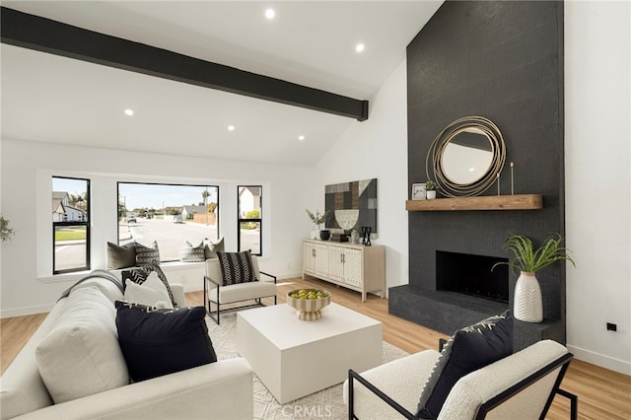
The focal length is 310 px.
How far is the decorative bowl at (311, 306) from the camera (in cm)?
262.9
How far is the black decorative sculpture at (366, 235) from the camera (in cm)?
516.0
